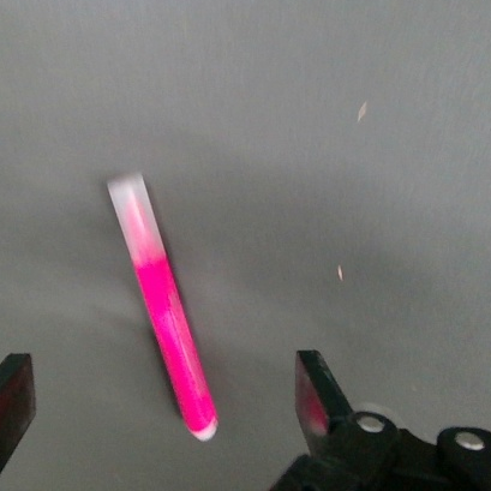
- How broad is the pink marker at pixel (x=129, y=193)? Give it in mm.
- roughly 15mm
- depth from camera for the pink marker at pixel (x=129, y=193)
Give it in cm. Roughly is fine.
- About 20cm.
